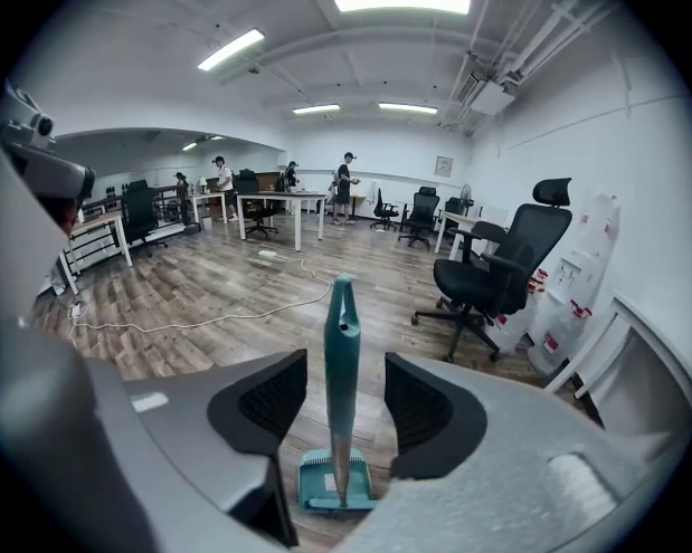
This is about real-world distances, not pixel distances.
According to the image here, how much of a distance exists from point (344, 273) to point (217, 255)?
171.6 cm

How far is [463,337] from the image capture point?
1054 mm

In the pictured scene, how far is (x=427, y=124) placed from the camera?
3.32 meters

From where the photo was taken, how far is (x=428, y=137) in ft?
11.45

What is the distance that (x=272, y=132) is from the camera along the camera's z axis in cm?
381.3

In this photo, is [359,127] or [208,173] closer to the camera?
[359,127]

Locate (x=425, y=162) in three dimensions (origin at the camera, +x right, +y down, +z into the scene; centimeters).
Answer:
(218.3, -311.1, 383.5)

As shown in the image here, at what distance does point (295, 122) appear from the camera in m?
4.21

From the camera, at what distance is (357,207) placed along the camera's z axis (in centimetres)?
502.6

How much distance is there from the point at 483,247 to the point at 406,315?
8.647ft

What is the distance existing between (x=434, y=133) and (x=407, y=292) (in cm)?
473.1

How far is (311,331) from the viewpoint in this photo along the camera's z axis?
3.426 feet

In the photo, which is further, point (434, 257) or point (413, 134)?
point (413, 134)

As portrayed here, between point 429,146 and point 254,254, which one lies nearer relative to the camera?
point 254,254

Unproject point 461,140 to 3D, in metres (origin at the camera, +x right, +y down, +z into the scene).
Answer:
(3.096, -3.627, 3.223)

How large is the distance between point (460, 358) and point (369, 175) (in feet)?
16.44

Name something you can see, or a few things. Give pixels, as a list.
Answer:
- teal broom (342, 359)

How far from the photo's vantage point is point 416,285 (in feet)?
5.54
